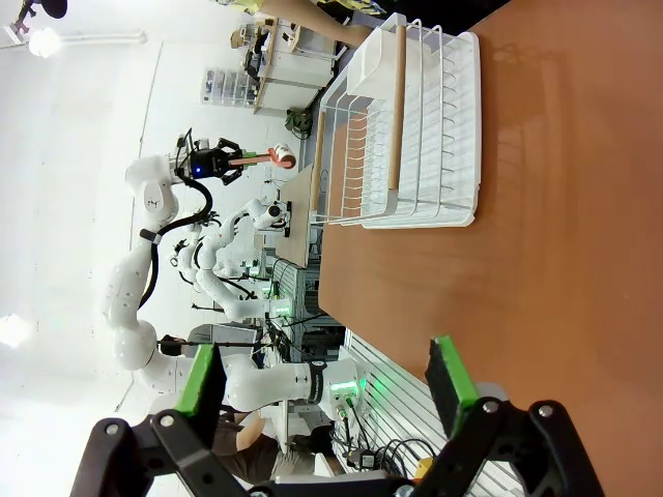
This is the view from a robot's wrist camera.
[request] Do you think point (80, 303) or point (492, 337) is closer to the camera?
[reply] point (492, 337)
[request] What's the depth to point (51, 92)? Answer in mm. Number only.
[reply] 3061
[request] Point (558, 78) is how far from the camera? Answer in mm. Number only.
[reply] 355
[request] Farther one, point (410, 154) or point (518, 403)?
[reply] point (410, 154)
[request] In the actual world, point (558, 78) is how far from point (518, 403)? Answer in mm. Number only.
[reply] 399
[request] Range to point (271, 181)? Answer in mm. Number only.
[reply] 3963
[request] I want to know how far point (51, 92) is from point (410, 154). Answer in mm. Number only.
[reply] 4353
